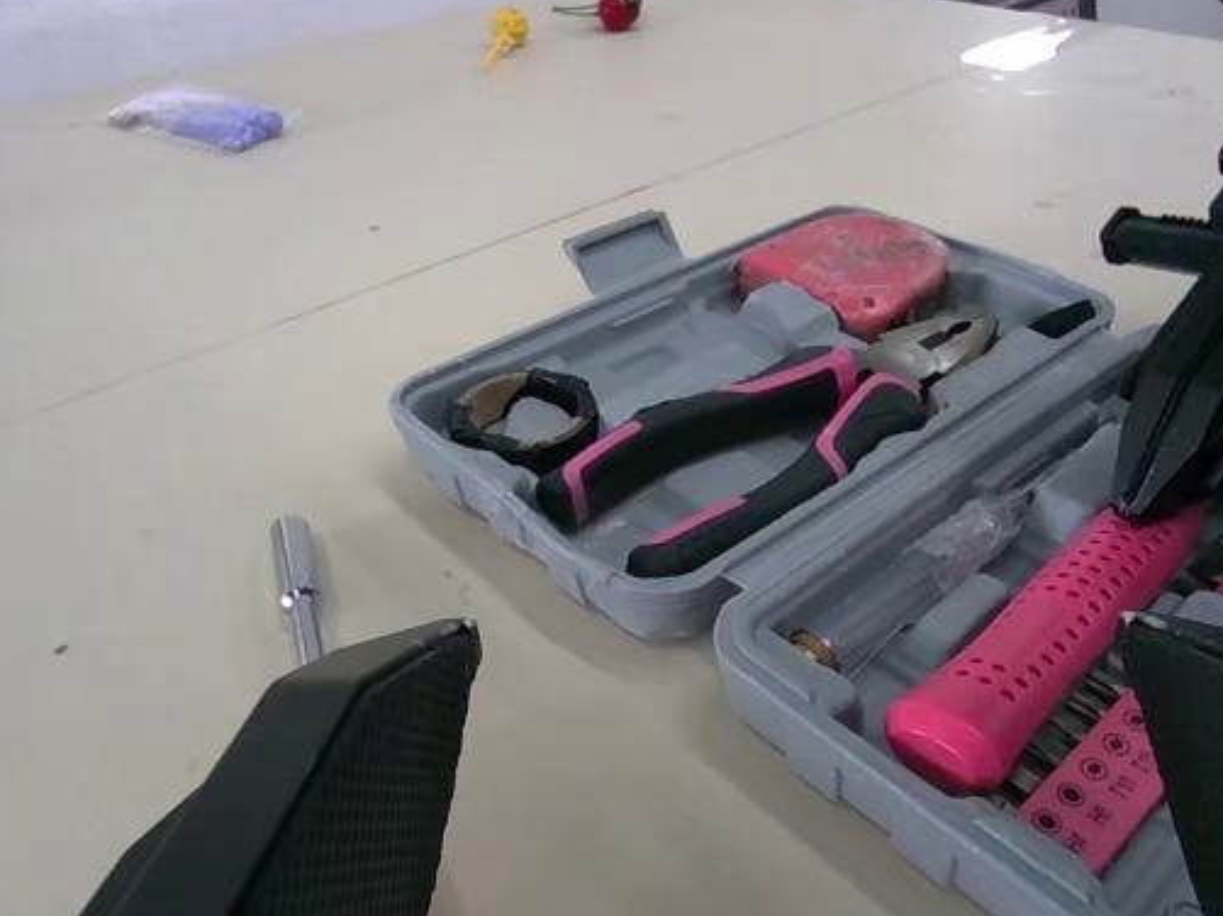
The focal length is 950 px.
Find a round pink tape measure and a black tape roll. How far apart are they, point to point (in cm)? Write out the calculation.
Round pink tape measure: at (839, 264), depth ≈ 32.6 cm
Black tape roll: at (471, 422), depth ≈ 26.8 cm
Gap across the image ≈ 12.7 cm
Depth gap = 32.6 - 26.8 = 5.8 cm
Distance = √(gap across the image² + depth gap²) = √(12.7² + 5.8²) = 14.0 cm
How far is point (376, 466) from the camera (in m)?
0.27
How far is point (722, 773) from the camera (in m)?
0.19
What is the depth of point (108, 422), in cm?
29.8
